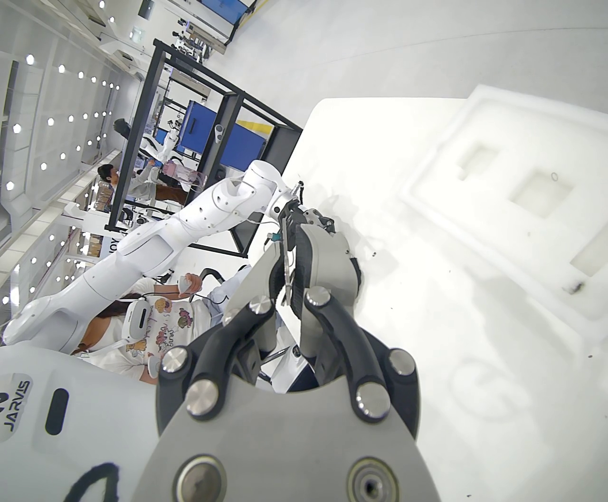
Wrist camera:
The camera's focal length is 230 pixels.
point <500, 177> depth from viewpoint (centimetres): 28.2
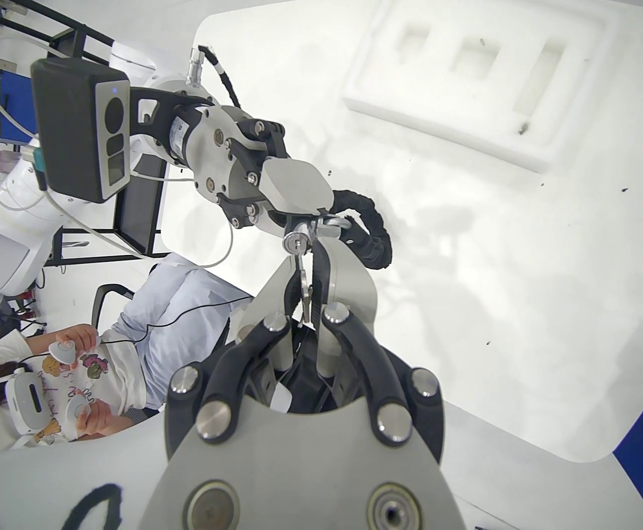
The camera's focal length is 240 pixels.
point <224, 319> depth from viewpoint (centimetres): 79.2
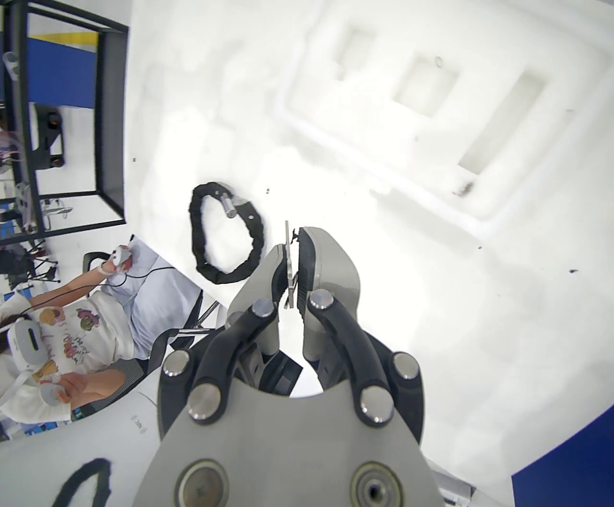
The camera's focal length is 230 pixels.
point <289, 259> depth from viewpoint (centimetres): 11.7
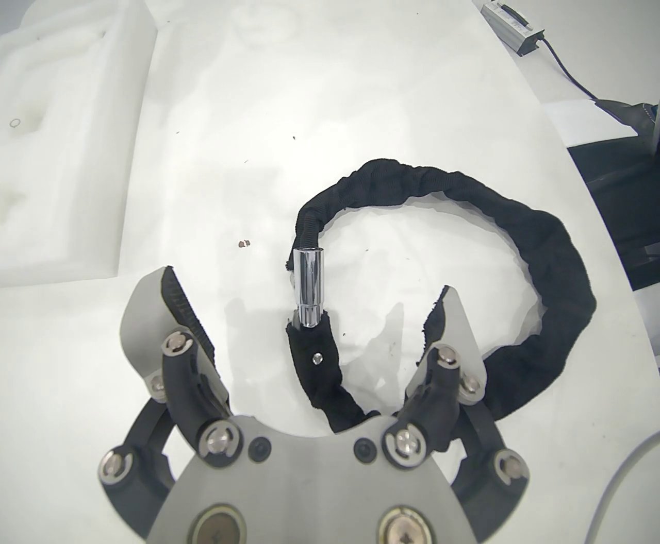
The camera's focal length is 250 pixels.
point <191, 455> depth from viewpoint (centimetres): 16.2
